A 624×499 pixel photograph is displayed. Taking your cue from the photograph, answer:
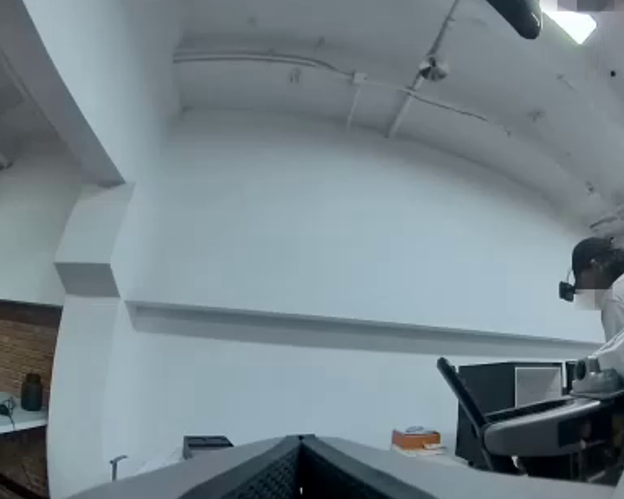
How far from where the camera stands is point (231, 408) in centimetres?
109.4

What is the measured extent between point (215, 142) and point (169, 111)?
0.481 meters

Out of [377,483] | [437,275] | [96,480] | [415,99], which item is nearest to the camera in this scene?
[377,483]

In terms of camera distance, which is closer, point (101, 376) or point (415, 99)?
point (101, 376)

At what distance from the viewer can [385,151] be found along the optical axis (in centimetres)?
200.1

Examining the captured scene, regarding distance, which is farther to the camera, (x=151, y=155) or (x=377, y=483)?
(x=151, y=155)

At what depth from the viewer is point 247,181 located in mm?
1625

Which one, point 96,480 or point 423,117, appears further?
point 423,117

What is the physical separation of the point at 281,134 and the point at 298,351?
1.602 metres

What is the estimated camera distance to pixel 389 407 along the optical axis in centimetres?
122.2

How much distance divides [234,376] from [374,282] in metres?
0.971

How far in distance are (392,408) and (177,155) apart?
2240mm

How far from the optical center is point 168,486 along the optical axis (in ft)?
0.141

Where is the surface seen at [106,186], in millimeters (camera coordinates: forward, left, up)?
(1269, 1234, 460)

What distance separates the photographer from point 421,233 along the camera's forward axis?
1.661 m

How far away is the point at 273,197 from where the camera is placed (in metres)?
1.589

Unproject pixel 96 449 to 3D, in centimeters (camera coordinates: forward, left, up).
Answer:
(70.7, 111.6, -93.9)

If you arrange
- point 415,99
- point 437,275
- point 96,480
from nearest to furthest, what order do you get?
point 96,480 < point 437,275 < point 415,99

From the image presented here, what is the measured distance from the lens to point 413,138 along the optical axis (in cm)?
216.6

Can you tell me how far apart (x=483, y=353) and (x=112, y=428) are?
7.996 ft

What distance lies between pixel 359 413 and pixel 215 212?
1.490 meters

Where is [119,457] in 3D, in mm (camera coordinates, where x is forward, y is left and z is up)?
(660, 892, -886)

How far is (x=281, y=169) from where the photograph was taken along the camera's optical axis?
67.51 inches
